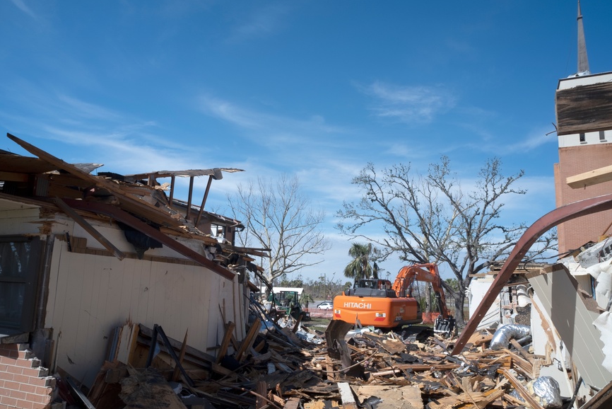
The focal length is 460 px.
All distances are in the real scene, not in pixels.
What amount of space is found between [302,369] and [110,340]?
468 cm

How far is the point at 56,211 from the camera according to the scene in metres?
6.42

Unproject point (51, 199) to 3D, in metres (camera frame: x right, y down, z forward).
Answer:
(-3.49, -0.07, 6.34)

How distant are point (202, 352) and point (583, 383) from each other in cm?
679

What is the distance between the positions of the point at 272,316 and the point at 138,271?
33.9 feet

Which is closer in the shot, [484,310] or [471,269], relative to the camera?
[484,310]

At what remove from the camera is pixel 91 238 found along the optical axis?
23.2 ft

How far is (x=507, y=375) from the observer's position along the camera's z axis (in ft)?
29.4

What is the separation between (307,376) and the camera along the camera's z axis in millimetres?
9412

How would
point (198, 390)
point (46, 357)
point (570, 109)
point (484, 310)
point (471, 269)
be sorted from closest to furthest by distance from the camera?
point (570, 109)
point (484, 310)
point (46, 357)
point (198, 390)
point (471, 269)

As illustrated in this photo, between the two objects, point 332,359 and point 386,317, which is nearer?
point 332,359

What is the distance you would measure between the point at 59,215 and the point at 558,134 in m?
6.34

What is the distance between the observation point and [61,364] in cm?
647

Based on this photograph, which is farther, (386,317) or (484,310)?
(386,317)

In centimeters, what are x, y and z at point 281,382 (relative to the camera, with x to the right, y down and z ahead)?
(-48, 350, 890)

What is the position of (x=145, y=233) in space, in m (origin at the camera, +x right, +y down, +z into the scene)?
(-2.59, 0.47, 7.43)

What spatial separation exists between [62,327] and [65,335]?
0.13 meters

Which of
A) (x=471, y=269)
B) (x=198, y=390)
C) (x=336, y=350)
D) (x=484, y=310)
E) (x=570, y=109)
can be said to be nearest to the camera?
(x=570, y=109)

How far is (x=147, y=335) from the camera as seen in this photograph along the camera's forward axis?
7.94 metres

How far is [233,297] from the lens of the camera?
37.7ft

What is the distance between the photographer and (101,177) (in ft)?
20.4

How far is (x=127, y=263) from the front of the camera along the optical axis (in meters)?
7.75

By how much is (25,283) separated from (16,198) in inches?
46.2
